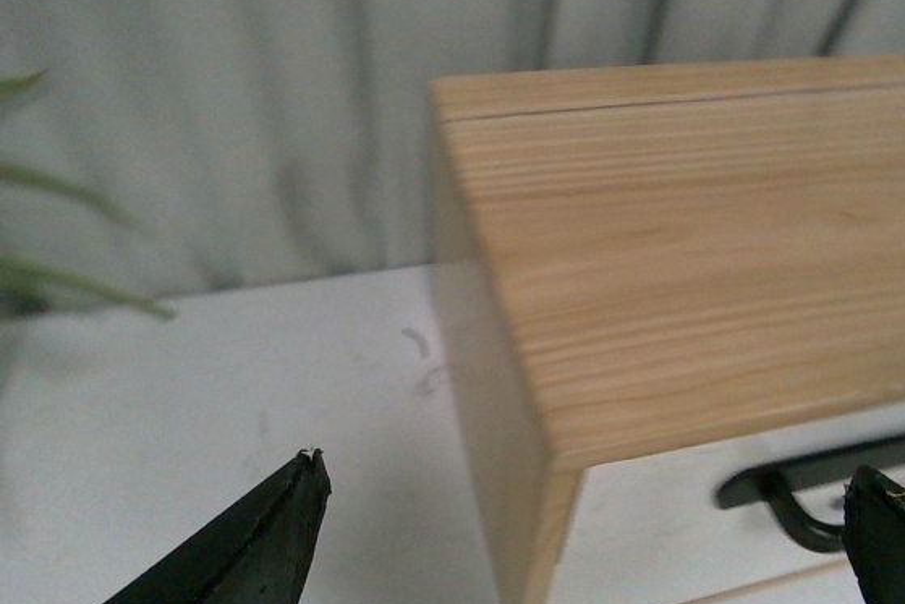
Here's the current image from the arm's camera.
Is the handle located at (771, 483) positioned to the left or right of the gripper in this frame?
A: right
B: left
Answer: A: right
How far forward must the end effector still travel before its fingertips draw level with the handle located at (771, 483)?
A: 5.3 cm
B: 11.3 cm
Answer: B: 11.3 cm
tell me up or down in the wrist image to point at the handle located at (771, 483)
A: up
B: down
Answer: B: down
